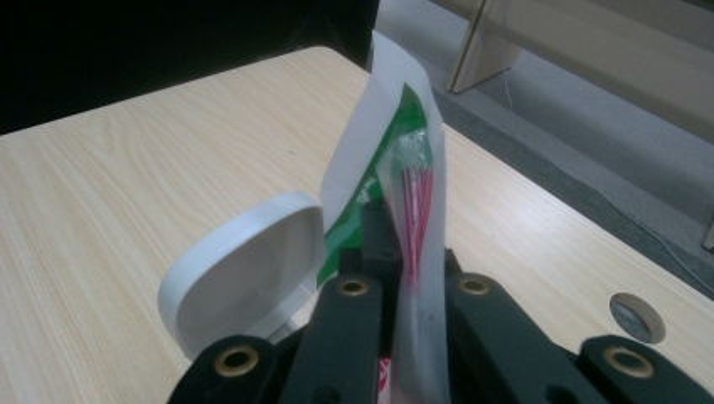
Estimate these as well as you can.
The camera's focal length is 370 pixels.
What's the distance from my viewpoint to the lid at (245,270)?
0.139 metres

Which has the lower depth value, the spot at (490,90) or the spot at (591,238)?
The spot at (591,238)

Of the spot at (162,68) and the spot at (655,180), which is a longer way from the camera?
The spot at (655,180)

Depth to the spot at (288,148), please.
0.420 metres

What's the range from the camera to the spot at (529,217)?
0.401 metres

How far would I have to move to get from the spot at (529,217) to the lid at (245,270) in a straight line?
0.350 metres

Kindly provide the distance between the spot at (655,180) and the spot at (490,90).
0.843 metres

